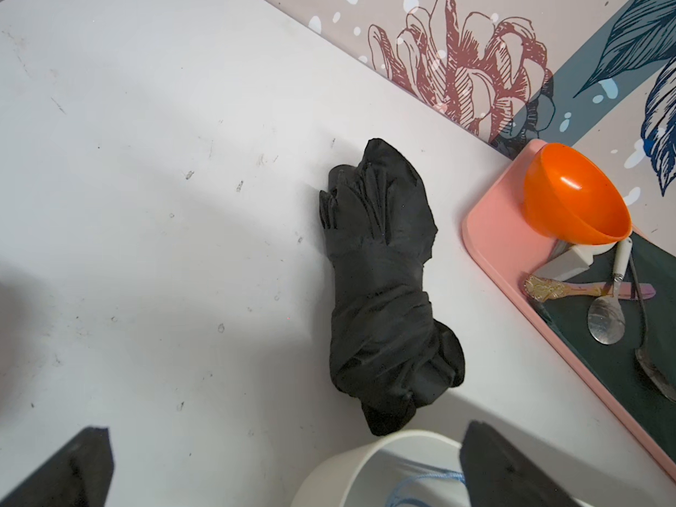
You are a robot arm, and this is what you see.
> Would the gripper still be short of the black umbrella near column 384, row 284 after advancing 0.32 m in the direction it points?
Nope.
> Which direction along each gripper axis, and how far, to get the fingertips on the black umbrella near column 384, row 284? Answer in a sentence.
Move the gripper 0.062 m right, 0.047 m down and 0.134 m forward.
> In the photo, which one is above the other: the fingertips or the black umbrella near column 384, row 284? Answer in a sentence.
In the photo, the black umbrella near column 384, row 284 is above the fingertips.
